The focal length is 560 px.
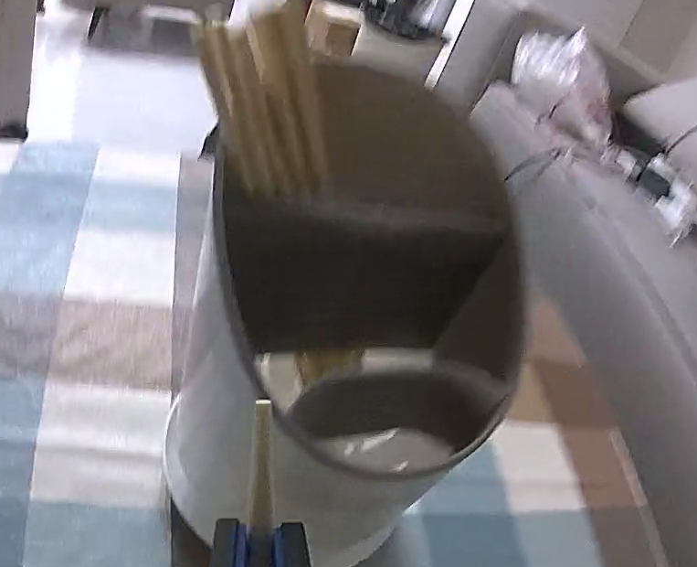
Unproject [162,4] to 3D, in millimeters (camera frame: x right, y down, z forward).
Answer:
(-494, -845, 1447)

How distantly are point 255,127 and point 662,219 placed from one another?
2.763 ft

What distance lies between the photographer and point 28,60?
2.696 feet

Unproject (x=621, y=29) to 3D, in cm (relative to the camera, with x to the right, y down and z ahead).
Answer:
(91.3, -86.9, 156.8)

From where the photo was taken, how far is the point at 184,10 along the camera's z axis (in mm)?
1481

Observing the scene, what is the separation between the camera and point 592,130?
0.951 metres

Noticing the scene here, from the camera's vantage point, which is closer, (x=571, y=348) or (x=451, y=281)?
(x=451, y=281)

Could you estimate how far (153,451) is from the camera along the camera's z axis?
26.5 centimetres

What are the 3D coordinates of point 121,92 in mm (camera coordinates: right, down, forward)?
(-519, -484, 1236)

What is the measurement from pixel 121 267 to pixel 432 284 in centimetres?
22.0

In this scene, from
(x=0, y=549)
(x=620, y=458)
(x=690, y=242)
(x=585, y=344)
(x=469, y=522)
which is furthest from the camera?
(x=690, y=242)

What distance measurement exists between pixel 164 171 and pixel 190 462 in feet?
0.959

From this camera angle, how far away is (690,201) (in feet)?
2.795

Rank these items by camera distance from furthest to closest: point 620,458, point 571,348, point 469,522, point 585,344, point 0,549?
point 585,344 → point 571,348 → point 620,458 → point 469,522 → point 0,549

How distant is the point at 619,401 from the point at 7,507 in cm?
65.5

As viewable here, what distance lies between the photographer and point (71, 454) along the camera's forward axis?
0.805ft

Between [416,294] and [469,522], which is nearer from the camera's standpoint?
[416,294]

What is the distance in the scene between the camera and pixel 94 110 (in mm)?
1148

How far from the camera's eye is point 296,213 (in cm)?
19.8

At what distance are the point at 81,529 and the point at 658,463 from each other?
596 mm

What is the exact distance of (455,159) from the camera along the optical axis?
0.223m

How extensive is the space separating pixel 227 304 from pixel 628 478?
378 mm

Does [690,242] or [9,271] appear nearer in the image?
[9,271]
